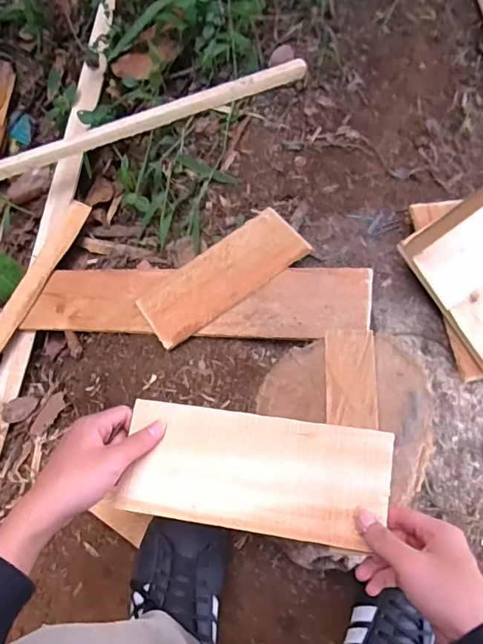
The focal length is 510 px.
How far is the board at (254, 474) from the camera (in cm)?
47.4
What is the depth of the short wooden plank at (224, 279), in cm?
73.3
